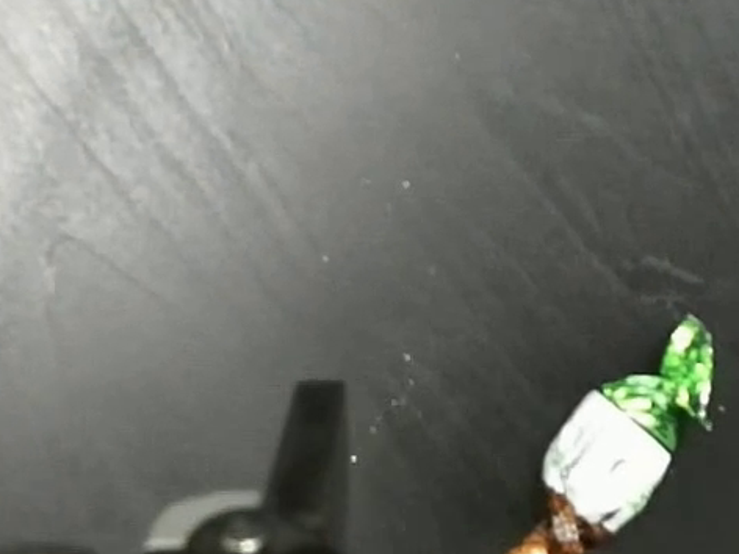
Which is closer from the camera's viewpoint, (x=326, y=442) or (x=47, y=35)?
(x=326, y=442)

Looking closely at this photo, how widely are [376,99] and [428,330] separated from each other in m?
0.048

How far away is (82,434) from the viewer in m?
0.238

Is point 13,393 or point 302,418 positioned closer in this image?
point 302,418

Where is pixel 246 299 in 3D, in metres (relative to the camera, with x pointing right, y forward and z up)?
(-0.025, 0.235, -0.005)

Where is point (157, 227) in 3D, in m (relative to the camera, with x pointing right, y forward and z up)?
(-0.043, 0.236, 0.010)

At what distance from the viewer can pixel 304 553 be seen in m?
0.113

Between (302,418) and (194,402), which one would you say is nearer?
(302,418)

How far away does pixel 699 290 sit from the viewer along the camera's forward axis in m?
0.230

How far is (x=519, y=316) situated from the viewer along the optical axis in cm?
23.2

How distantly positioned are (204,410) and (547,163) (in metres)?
0.086

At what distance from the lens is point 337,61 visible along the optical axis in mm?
233

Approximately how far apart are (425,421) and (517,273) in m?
0.036

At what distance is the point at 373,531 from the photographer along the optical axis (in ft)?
0.773

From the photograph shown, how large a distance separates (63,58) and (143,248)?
4.1 cm

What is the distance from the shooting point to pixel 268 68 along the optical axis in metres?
0.234

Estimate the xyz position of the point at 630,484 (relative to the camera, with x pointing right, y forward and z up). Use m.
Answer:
(0.051, 0.220, -0.040)

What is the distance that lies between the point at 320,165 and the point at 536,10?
53 millimetres

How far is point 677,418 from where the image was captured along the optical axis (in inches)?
9.03

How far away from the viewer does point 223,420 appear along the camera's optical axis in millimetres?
237

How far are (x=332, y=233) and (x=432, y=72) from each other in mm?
38
